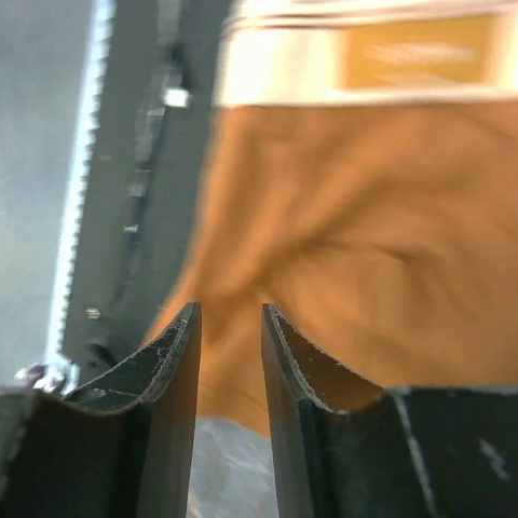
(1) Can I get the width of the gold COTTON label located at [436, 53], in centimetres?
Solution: Close to 2.3 centimetres.
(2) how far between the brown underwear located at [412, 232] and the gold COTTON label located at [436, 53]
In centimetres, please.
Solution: Looks like 6.6 centimetres.
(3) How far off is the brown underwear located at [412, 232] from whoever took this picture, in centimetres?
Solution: That's 17.0 centimetres.
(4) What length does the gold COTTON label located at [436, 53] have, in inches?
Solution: close to 2.0 inches
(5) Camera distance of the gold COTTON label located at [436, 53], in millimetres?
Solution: Depth: 150 millimetres.
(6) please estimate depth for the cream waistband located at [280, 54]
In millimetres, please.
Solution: Roughly 164 millimetres from the viewpoint.
